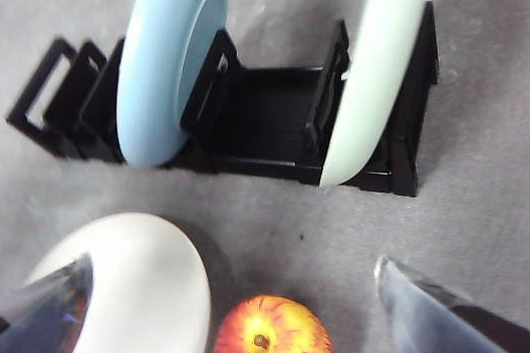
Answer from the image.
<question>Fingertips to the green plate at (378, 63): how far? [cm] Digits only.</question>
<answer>13.9</answer>
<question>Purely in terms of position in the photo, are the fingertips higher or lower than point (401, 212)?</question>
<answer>Lower.</answer>
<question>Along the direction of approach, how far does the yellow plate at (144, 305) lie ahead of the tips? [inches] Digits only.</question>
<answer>8.1</answer>
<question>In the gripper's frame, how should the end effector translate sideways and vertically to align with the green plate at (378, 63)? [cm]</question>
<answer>right: 6.9, up: 4.6</answer>
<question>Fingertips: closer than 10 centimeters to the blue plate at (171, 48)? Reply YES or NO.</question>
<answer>NO.</answer>
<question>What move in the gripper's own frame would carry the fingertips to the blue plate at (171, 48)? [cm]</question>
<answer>left: 4.2, up: 4.7, forward: 18.9</answer>
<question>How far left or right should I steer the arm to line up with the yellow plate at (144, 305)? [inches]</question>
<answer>left: 3.1</answer>
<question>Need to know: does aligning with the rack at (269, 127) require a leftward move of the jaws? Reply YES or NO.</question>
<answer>NO.</answer>
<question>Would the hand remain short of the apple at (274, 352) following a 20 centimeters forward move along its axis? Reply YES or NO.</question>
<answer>NO.</answer>
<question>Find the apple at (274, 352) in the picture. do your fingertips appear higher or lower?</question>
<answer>Higher.</answer>
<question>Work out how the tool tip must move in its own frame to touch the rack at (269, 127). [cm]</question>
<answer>right: 3.1, down: 3.3, forward: 29.7</answer>
